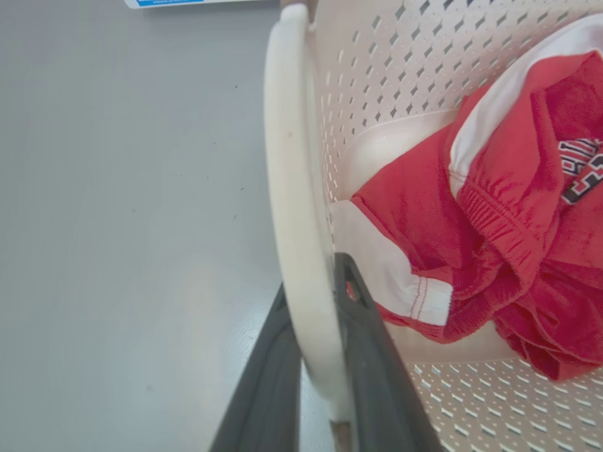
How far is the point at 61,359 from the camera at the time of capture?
23.9 cm

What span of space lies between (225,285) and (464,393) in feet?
0.56

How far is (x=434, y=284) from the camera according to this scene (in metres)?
0.15

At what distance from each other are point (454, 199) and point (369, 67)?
0.294 ft

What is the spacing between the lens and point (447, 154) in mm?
177

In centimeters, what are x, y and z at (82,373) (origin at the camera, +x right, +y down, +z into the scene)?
(-16.2, 10.9, 23.7)

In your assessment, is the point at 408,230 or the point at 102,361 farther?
the point at 102,361

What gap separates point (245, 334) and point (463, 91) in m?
0.23

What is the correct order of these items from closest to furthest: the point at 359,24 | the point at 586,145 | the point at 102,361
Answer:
the point at 359,24 → the point at 586,145 → the point at 102,361

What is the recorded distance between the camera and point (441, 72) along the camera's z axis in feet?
0.57

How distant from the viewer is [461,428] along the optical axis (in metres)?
0.15

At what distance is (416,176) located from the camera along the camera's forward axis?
18.4 centimetres

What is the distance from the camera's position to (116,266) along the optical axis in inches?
9.59

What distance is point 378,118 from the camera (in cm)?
19.9

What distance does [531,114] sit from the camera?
0.14m

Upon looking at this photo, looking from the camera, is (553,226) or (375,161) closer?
(553,226)

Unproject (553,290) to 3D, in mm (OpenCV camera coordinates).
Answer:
(145, 38, 163)

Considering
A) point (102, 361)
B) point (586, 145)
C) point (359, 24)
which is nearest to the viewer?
point (359, 24)

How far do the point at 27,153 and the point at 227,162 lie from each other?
0.560 ft

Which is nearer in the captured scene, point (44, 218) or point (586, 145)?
point (586, 145)

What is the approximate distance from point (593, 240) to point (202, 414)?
269 mm

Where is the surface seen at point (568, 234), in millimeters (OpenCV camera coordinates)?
(143, 5, 149)

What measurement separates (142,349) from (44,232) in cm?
12.3
